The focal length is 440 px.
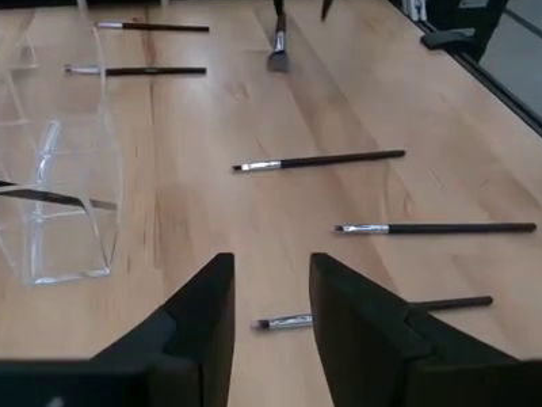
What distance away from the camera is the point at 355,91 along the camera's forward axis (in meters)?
0.435

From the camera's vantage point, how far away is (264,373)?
0.751 ft

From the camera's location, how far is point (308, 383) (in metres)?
0.228

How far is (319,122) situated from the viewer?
0.393 metres

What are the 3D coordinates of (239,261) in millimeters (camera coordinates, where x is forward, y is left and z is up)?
(279, 21, -36)

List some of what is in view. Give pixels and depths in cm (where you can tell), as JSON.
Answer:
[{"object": "table", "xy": [319, 101], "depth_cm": 41.9}, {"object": "brush", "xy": [434, 305]}]

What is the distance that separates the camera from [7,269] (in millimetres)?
259

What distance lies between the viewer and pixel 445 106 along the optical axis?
1.396 feet

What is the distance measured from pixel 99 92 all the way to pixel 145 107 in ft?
0.178

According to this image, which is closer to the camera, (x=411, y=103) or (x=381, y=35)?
(x=411, y=103)

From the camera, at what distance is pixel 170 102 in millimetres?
400

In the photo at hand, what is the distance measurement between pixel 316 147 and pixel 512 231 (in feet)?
0.504

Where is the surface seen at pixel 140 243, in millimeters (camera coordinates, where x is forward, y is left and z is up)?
(282, 86, -26)

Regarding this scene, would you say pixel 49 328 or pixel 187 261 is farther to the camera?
pixel 187 261

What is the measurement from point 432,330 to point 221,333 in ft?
0.115

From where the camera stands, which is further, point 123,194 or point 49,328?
point 123,194

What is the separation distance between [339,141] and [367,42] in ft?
0.658

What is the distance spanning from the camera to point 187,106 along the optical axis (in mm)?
397
